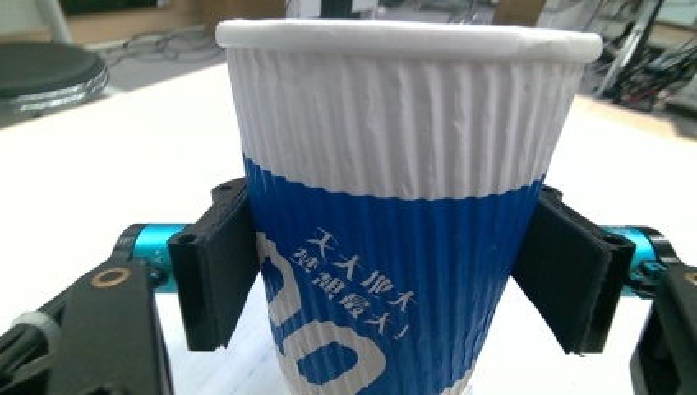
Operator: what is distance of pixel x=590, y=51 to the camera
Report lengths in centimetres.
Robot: Maybe 5.5 cm.
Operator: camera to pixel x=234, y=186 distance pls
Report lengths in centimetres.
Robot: Maybe 9.4 cm.
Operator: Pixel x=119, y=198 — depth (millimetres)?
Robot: Roughly 188 mm.
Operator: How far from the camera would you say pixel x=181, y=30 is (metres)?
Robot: About 2.318 m.
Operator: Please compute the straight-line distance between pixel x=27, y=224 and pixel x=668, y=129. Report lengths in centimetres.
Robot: 49.7 cm or so.
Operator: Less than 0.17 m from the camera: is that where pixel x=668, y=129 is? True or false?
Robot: False.
